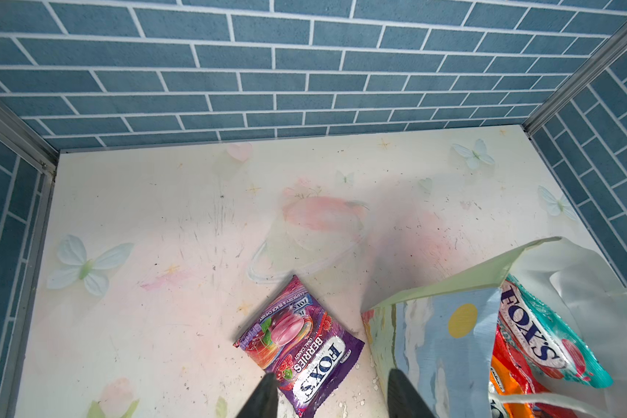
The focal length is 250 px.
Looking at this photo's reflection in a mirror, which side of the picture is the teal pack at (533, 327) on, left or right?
Left
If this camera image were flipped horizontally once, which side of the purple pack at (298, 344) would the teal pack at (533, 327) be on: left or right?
Left
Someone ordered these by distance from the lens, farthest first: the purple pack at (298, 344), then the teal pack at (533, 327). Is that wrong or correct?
Correct
